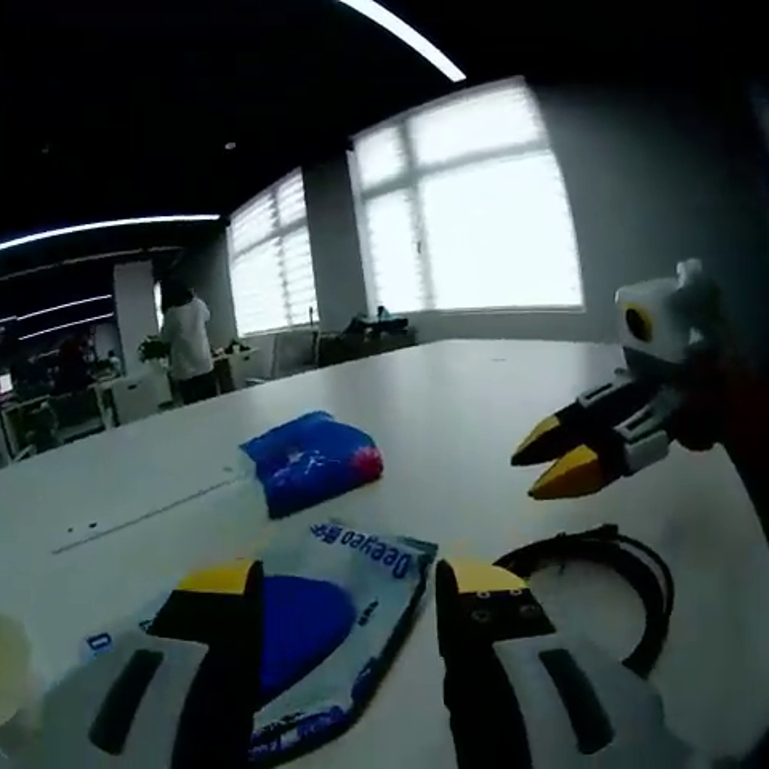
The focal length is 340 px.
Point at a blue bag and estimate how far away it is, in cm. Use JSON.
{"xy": [316, 457], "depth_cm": 33.8}
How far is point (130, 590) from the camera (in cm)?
19.7
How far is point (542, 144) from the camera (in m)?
1.478
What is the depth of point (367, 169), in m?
2.411
